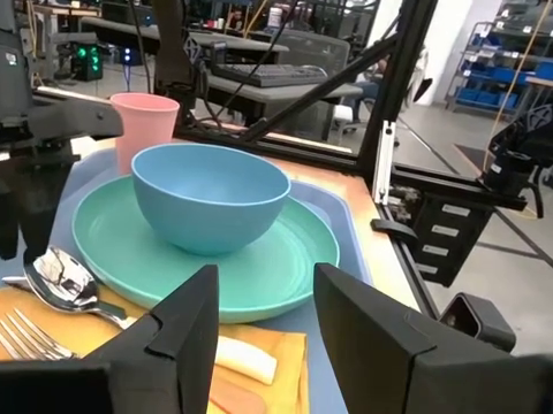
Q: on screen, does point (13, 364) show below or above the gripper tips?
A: below
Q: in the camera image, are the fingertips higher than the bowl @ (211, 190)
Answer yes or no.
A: no
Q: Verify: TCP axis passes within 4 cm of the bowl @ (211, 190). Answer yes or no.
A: no
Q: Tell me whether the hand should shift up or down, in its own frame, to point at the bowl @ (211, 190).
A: down
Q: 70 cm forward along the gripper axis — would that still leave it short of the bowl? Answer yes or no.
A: no
